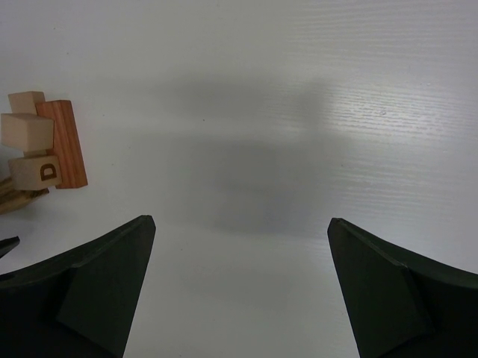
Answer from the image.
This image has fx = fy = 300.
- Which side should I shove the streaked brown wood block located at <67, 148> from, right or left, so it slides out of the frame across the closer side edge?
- Right.
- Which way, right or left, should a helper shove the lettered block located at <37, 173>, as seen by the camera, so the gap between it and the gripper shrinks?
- Right.
